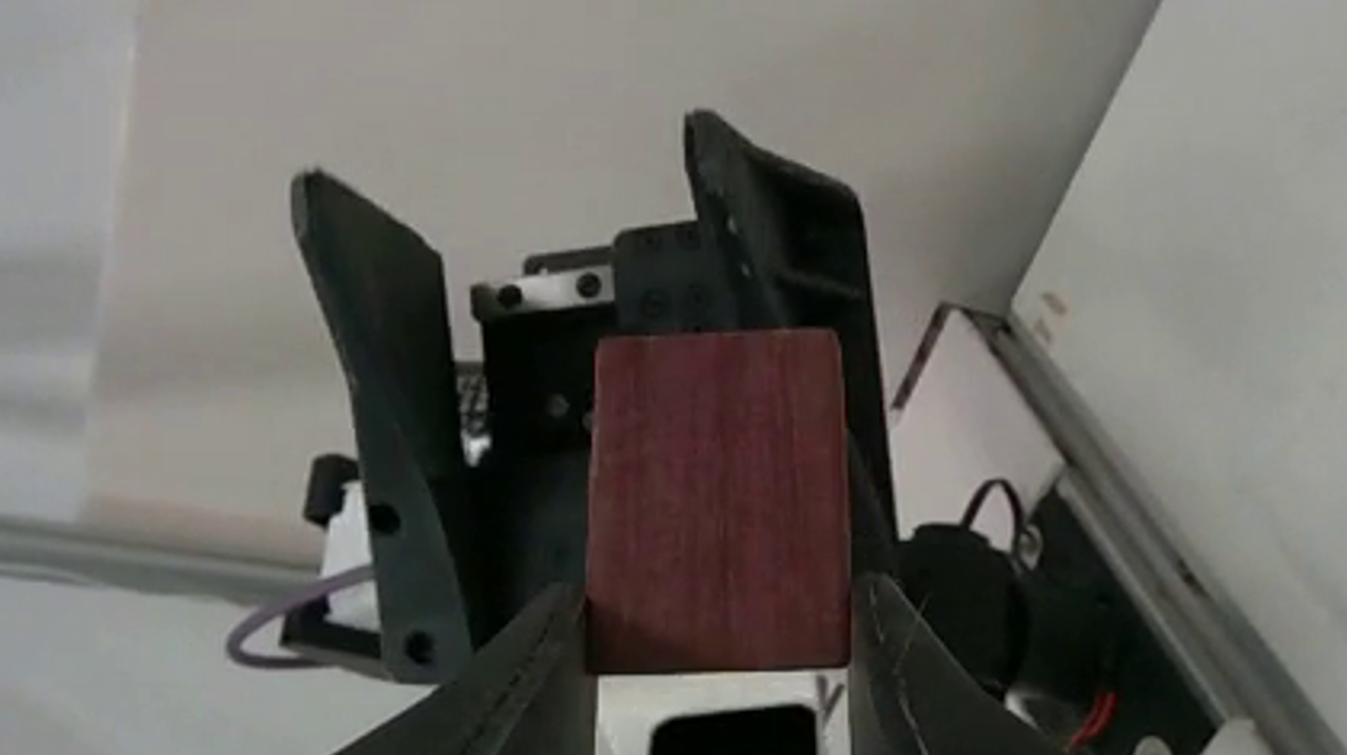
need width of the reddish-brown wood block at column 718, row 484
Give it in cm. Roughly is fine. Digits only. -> 3
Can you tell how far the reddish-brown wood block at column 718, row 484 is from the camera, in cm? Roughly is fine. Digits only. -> 15
